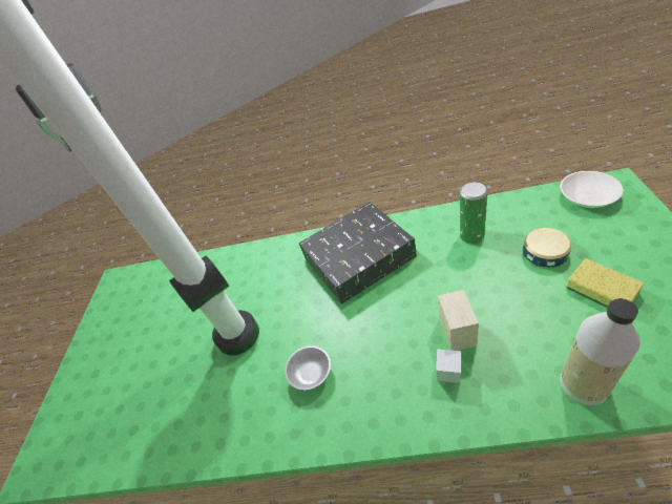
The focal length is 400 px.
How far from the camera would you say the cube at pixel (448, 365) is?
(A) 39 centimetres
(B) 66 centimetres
(B) 66 centimetres
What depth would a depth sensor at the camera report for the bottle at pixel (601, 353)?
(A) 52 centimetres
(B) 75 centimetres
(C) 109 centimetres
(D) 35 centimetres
(A) 52 centimetres
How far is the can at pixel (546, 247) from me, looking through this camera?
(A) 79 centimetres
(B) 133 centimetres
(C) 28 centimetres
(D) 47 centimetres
(A) 79 centimetres
